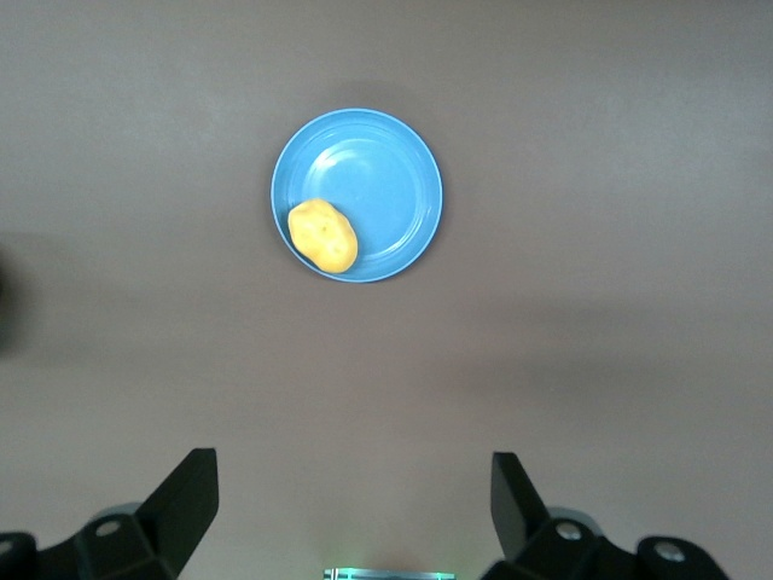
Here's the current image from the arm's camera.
Straight-line range from the fingertips to the blue plate at pixel 360,160: 44.7 cm.
